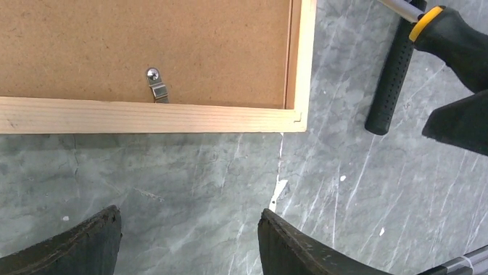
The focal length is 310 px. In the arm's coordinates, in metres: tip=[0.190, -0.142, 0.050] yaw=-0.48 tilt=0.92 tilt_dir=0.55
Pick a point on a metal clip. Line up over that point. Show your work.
Metal clip: at (159, 88)
Spot straight below the gripper: (151, 197)
Gap right in the image: about -0.002 m
Gap up in the image: about 0.060 m
Image right, in the arm's axes = (cos(yaw), sin(yaw)) = (cos(-0.48), sin(-0.48)) = (0.887, -0.462)
Image up, in the arm's axes = (-sin(yaw), cos(yaw)) = (0.462, 0.887)
Move = gap right * image right + gap up * image up = -0.002 * (0.887, -0.462) + 0.060 * (0.462, 0.887) = (0.026, 0.054) m
Target = tip + move = (0.190, -0.142) + (0.026, 0.054) = (0.216, -0.088) m
Distance to move = sqrt(0.026^2 + 0.054^2) = 0.060 m
Already lined up (within 0.02 m)? 0.060 >= 0.02, so no
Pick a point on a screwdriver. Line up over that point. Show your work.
Screwdriver: at (473, 52)
Spot straight below the gripper: (151, 197)
Gap right in the image: about 0.105 m
Gap up in the image: about 0.075 m
Image right, in the arm's axes = (cos(yaw), sin(yaw)) = (cos(-0.48), sin(-0.48)) = (0.887, -0.462)
Image up, in the arm's axes = (-sin(yaw), cos(yaw)) = (0.462, 0.887)
Move = gap right * image right + gap up * image up = 0.105 * (0.887, -0.462) + 0.075 * (0.462, 0.887) = (0.128, 0.018) m
Target = tip + move = (0.190, -0.142) + (0.128, 0.018) = (0.318, -0.124) m
Distance to move = sqrt(0.128^2 + 0.018^2) = 0.129 m
Already lined up (within 0.02 m)? 0.129 >= 0.02, so no
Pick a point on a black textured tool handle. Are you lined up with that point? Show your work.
Black textured tool handle: at (400, 52)
Spot straight below the gripper: (151, 197)
Gap right in the image: about 0.237 m
Gap up in the image: about 0.112 m
Image right, in the arm's axes = (cos(yaw), sin(yaw)) = (cos(-0.48), sin(-0.48)) = (0.887, -0.462)
Image up, in the arm's axes = (-sin(yaw), cos(yaw)) = (0.462, 0.887)
Move = gap right * image right + gap up * image up = 0.237 * (0.887, -0.462) + 0.112 * (0.462, 0.887) = (0.262, -0.010) m
Target = tip + move = (0.190, -0.142) + (0.262, -0.010) = (0.452, -0.152) m
Distance to move = sqrt(0.262^2 + (-0.010)^2) = 0.262 m
Lined up (within 0.02 m)? 0.262 >= 0.02, so no
